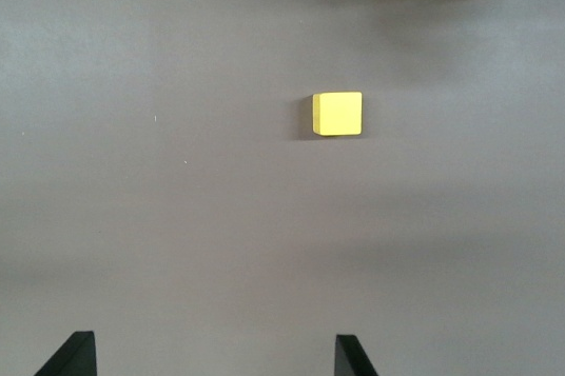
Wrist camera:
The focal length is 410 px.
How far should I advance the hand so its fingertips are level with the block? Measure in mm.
Around 330 millimetres
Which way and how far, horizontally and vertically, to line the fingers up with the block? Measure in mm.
123 millimetres to the right, 119 millimetres up
